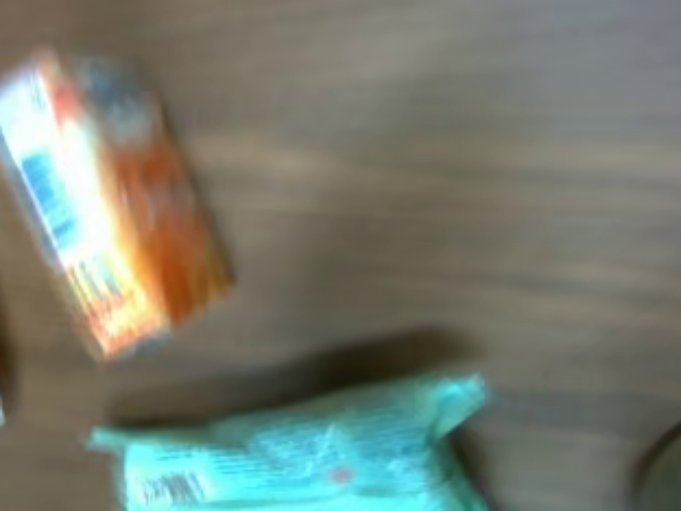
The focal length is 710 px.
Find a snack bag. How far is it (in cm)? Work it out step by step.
Pixel: (88, 151)
Endpoints: (42, 52), (170, 327)
Span in the image = sqrt((170 - 42)^2 + (327 - 52)^2) = 303 px
True span ≈ 7.1 cm
Distance from the camera = focal length * true span / span in the image = 710 * 7.1 / 303 = 16.6 cm
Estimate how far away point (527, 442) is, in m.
0.209
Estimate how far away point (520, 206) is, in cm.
19.3
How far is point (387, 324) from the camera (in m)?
0.211
